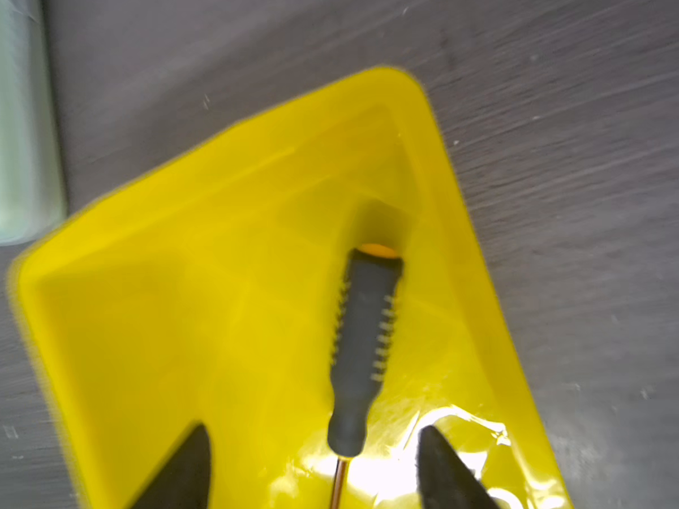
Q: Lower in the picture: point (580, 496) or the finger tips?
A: point (580, 496)
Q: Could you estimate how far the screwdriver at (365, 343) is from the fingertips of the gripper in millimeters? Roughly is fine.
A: 61 mm
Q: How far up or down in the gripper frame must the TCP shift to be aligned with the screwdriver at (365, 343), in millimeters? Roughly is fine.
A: down: 21 mm
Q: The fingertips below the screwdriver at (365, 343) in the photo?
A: yes
